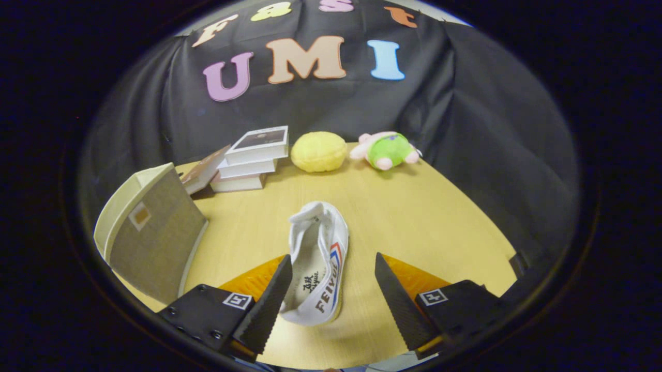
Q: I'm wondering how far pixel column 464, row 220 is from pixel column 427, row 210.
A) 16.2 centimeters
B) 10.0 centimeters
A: B
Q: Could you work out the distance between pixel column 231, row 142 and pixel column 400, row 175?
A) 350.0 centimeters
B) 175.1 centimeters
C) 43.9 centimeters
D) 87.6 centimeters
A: D
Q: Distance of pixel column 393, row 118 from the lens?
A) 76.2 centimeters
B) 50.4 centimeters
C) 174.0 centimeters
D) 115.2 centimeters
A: A
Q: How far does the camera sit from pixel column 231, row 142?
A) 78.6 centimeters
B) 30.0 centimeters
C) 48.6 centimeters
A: A
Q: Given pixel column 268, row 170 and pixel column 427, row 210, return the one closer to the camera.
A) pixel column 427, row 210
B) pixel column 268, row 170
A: A
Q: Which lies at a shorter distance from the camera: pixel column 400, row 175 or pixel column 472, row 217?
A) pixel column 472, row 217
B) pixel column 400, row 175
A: A
